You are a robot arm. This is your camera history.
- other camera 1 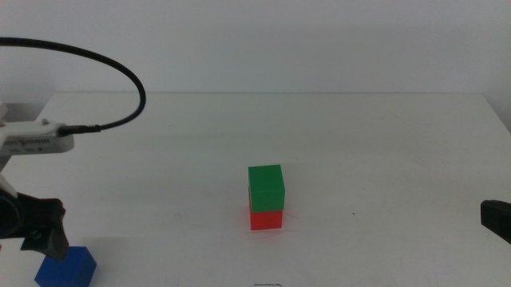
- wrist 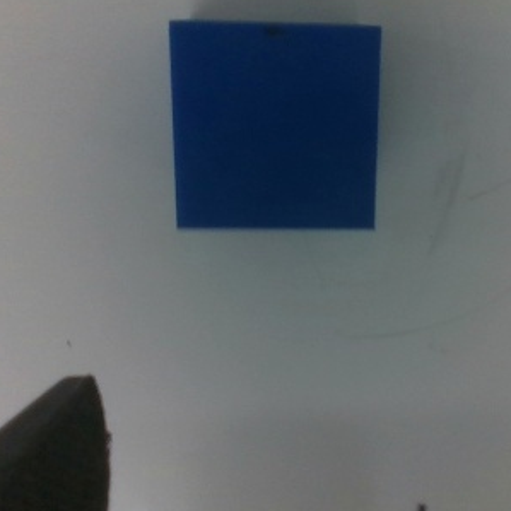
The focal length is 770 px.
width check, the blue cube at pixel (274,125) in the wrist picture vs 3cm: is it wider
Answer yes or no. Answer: yes
